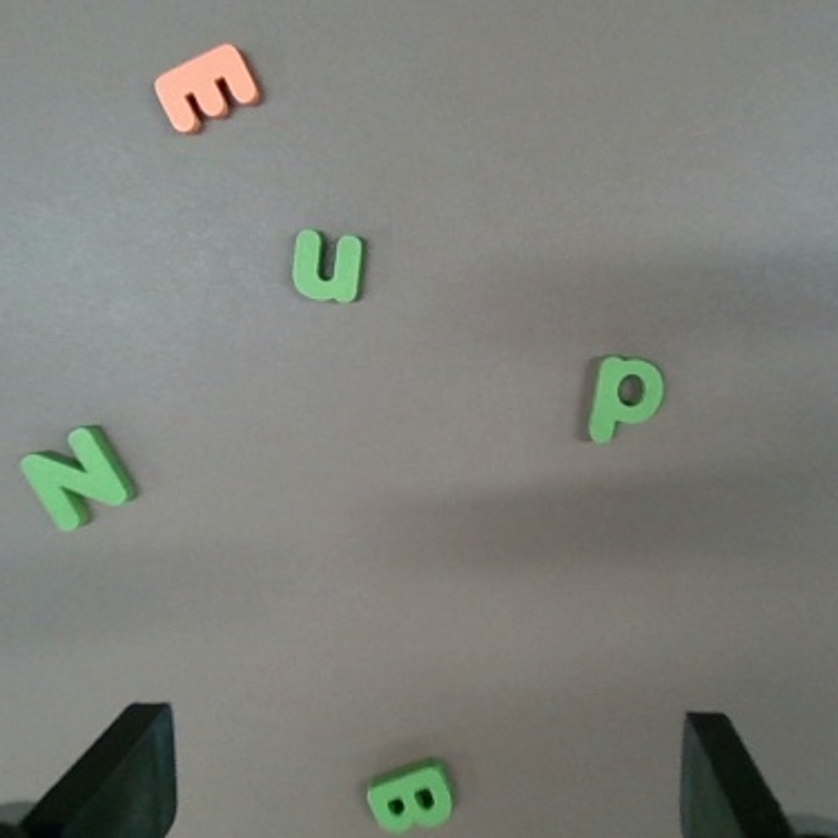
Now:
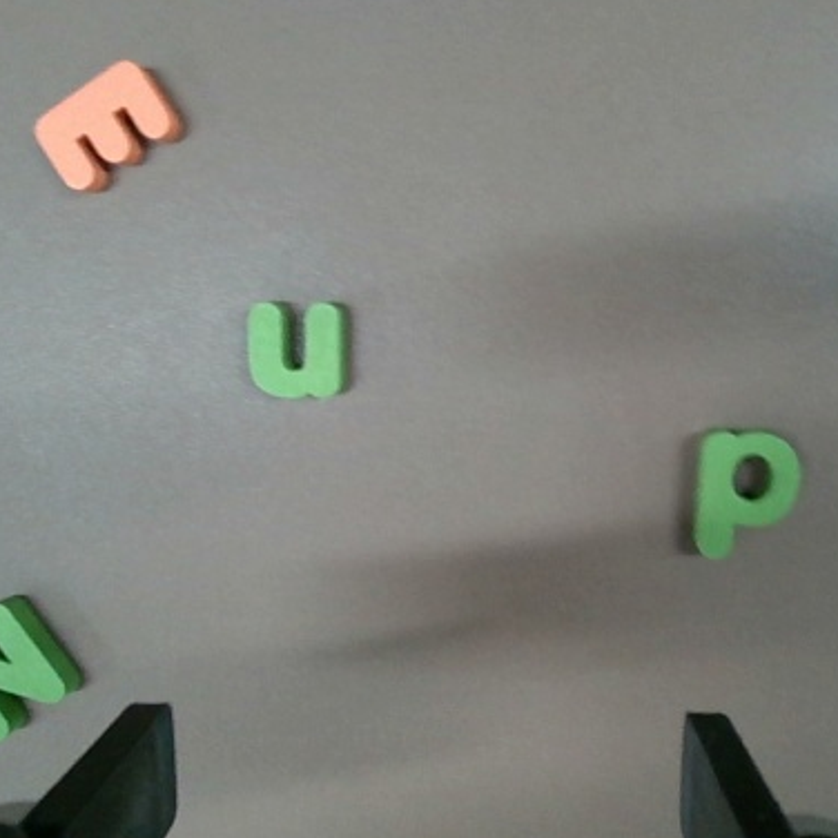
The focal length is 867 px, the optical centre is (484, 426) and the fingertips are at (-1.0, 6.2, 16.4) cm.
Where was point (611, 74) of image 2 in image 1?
[568, 103]
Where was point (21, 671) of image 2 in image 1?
[94, 480]
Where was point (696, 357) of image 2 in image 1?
[603, 305]
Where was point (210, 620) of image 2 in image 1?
[239, 457]
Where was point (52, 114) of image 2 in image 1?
[168, 75]
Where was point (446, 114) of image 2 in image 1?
[451, 113]
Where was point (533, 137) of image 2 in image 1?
[510, 137]
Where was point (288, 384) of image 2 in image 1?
[318, 290]
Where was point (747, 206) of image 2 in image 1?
[650, 208]
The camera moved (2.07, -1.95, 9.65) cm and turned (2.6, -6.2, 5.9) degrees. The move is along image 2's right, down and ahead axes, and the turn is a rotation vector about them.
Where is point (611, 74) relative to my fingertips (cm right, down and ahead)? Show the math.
In image 1: (568, 103)
Lens distortion: small
Corrected for the turn = (568, 103) rotated by (-2.6, 6.2, -5.9) degrees = (630, 131)
Shift in y = 131 - 74 = 57 px
Pixels from centre = 131 - 426 = -295 px
Depth = (focal length × move down - pixels from centre × move ahead) / shift = (867 × (-1.95) - (-295) × 9.65) / 57 = (-1690.65 - (-2846.75)) / 57 = 1156.1 / 57 = 20.3 cm
Right of the camera = (x - centre x) × depth / focal length = (611 - 484) × 20.3 / 867 = 3.0 cm
Down from the camera = (y - centre y) × depth / focal length = (74 - 426) × 20.3 / 867 = -8.2 cm
From the fingertips = (right, down, depth) - fingertips = (3.0, -8.2, 20.3) - (-1.0, 6.2, 16.4) = (4.0, -14.4, 3.9) cm
Between the fingers? no
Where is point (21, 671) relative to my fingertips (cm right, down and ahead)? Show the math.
In image 1: (94, 480)
Lens distortion: small
Corrected for the turn = (94, 480) rotated by (-2.6, 6.2, -5.9) degrees = (209, 550)
Shift in x = 209 - 21 = 188 px
Pixels from centre = 209 - 484 = -275 px
Depth = (focal length × move right - pixels from centre × move ahead) / shift = (867 × 2.07 - (-275) × 9.65) / 188 = (1794.69 - (-2653.75)) / 188 = 4448.44 / 188 = 23.7 cm
Right of the camera ≈ -12.8 cm
Down from the camera ≈ 6.8 cm
From the fingertips = (right, down, depth) - fingertips = (-12.8, 6.8, 23.7) - (-1.0, 6.2, 16.4) = (-11.8, 0.6, 7.3) cm
Between the fingers? no
